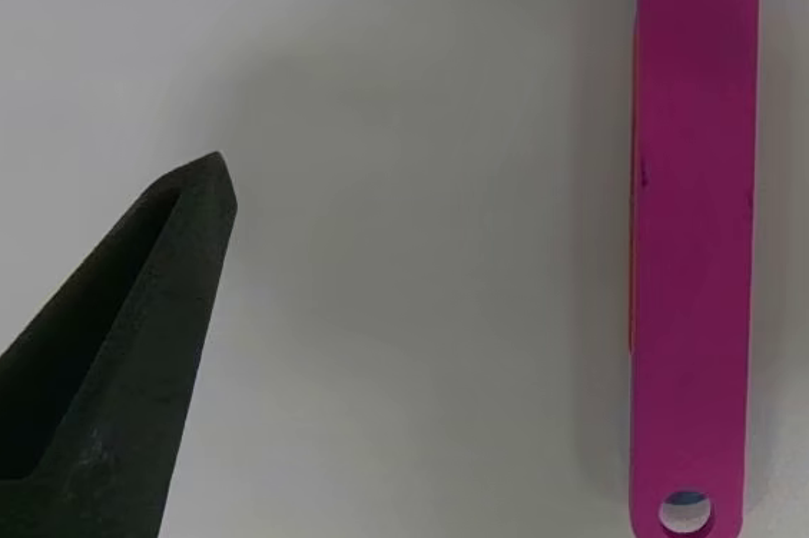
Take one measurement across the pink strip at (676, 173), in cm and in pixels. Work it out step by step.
Physical span ≈ 2.0 cm
Edge pixels: (633, 172), (753, 175)
Span in the image = sqrt((753 - 633)^2 + (175 - 172)^2) = 120 px
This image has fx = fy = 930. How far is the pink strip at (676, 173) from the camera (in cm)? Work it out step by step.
Distance from the camera = focal length * physical span / span in the image = 930 * 2.0 / 120 = 15.5 cm
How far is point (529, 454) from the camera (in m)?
0.174
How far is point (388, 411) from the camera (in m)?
0.174
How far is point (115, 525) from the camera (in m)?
0.084
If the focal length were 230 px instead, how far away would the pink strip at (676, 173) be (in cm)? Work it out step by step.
Distance from the camera = focal length * physical span / span in the image = 230 * 2.0 / 120 = 3.8 cm
